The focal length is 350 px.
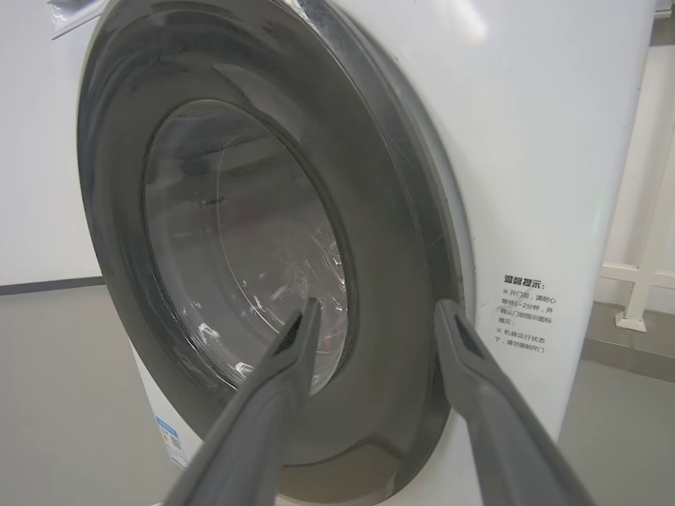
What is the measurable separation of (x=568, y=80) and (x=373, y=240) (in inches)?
4.46

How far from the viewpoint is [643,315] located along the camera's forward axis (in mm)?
845

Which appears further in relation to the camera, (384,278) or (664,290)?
(664,290)

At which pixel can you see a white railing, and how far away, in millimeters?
(662,211), 715 millimeters

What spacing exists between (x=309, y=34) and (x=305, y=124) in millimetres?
40

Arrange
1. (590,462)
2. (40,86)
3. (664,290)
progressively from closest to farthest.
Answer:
(590,462) → (664,290) → (40,86)

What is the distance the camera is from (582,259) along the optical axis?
0.155 metres

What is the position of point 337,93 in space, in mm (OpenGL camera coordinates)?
(0, 75, -160)

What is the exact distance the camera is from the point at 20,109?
118.7cm

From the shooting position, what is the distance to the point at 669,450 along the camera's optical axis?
1.911 feet

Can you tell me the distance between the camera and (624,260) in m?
0.808

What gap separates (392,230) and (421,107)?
2.78 inches

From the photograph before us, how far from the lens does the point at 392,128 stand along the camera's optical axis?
152 mm

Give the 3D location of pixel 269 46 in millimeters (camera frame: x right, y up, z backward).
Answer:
(-34, 103, -173)

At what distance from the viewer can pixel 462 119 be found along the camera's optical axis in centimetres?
17.2

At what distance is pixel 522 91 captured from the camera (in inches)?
6.01

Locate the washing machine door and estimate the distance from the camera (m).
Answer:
(382, 211), 0.164 m

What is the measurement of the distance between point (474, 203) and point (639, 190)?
88.1cm

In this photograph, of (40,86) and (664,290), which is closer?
(664,290)
